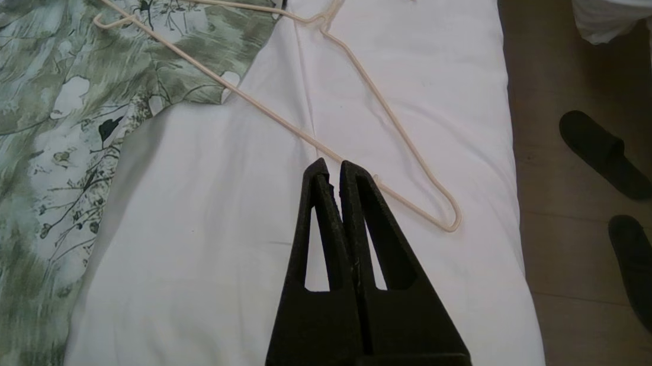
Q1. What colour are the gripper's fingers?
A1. Black

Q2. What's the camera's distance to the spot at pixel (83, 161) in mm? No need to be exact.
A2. roughly 272 mm

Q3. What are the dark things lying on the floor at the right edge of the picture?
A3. They look like a pair of dark slippers.

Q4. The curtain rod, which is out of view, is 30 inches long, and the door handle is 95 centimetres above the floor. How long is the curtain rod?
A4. The curtain rod is 30 inches long.

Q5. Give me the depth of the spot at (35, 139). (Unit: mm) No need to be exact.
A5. roughly 283 mm

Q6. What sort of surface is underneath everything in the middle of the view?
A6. It looks like a bed covered with a plain white sheet.

